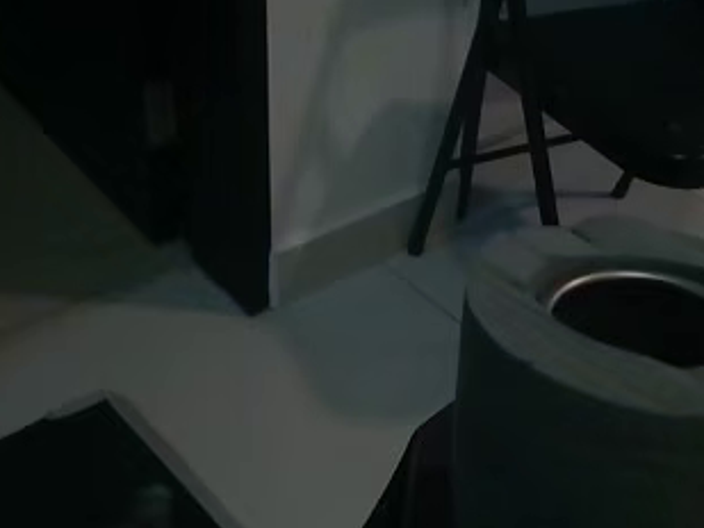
What's the distance between the spot at column 420, row 39 and the spot at column 55, row 417?
A: 279mm
B: 605mm
C: 59mm
D: 129mm

B

Checking: how far is the spot at column 374, row 235 from my camera right now?
A: 435mm
B: 1276mm
C: 745mm

B

How far back is the spot at column 395, row 162 relative to the spot at column 55, row 417, as seen by the camera?
A: 94mm
B: 546mm
C: 304mm
D: 169mm

D

